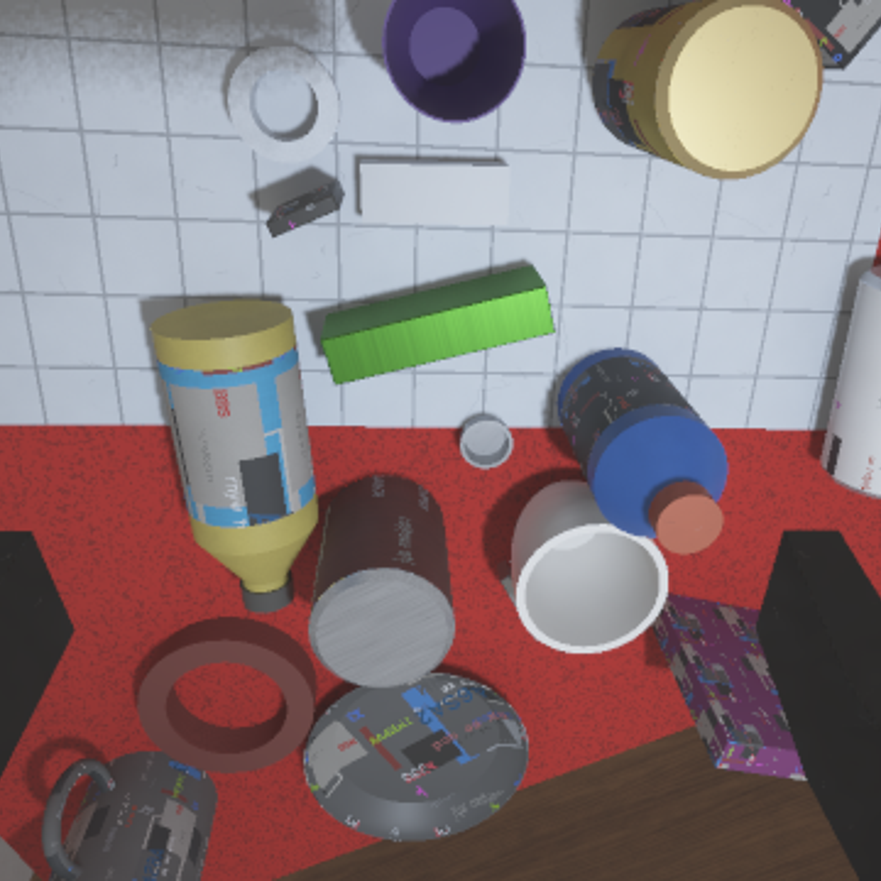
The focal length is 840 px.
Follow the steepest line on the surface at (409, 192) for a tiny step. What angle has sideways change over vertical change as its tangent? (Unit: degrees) 90°
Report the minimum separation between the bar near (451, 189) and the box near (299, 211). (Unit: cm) 1 centimeter
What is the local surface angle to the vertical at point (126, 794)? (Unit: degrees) 0°
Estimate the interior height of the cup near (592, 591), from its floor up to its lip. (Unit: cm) 8 centimeters
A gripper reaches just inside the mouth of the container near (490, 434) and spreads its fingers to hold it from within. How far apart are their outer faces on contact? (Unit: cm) 3 centimeters
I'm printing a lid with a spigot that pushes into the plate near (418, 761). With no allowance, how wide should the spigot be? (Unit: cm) 15 centimeters
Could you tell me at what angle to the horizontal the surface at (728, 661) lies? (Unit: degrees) 90°
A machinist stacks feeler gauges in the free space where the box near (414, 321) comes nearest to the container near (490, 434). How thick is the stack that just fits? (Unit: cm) 5 centimeters
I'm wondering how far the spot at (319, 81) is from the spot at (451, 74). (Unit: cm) 7 centimeters
